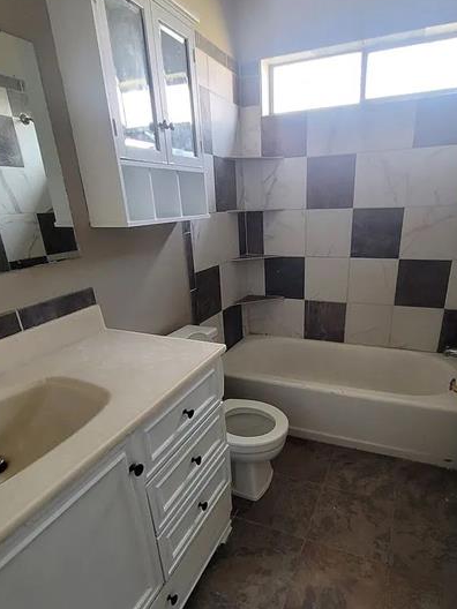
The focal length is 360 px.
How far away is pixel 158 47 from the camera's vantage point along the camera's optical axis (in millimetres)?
1466

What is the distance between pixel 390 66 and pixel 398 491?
7.49 feet

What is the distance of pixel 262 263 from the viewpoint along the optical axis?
2588 millimetres

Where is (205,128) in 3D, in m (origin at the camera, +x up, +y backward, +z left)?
(0.92, -2.12, 0.10)

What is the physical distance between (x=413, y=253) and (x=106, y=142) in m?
1.75

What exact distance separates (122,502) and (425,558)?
1223mm

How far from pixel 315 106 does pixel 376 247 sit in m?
0.91

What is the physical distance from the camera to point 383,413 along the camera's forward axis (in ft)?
5.89

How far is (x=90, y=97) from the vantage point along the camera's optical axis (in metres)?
1.27

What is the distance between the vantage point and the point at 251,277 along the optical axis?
264 centimetres

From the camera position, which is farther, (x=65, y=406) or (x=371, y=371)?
(x=371, y=371)

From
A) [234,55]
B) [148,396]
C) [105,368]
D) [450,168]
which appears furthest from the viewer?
[234,55]

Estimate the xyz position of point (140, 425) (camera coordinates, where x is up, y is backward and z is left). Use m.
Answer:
(-0.30, -0.88, 0.21)

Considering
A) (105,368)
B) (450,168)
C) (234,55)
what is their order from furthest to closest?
(234,55), (450,168), (105,368)

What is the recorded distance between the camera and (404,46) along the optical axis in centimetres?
206

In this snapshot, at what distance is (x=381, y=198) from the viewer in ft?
7.14

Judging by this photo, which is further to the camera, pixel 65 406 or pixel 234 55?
pixel 234 55

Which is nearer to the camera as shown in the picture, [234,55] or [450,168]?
[450,168]

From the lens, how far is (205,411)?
1188 mm

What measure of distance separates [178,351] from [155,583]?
689 millimetres

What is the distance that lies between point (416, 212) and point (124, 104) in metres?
1.63

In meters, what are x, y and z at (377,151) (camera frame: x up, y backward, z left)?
(0.86, -2.14, -0.87)

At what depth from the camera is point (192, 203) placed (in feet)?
5.88
